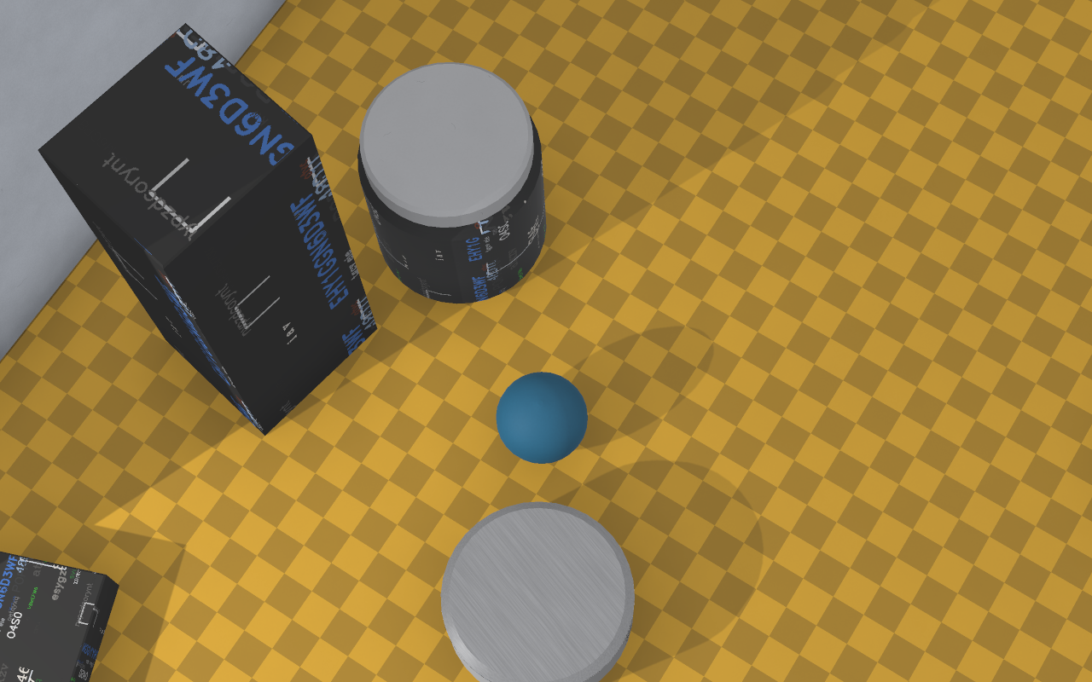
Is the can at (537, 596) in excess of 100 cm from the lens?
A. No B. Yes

A

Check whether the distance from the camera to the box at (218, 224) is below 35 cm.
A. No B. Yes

A

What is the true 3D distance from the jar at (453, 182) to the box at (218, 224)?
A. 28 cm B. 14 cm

B

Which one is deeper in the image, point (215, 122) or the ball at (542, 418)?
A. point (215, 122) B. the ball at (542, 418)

B

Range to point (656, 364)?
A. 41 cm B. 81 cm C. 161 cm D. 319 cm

B

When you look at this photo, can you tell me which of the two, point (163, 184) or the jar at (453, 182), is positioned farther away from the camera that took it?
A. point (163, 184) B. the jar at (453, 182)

B

